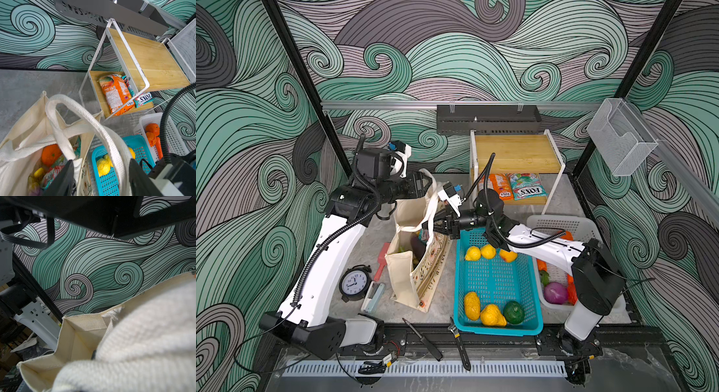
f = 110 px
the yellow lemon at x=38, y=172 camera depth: 0.301 metres
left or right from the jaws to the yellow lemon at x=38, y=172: left
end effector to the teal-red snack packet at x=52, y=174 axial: 0.108 metres
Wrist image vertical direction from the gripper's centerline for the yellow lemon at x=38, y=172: down
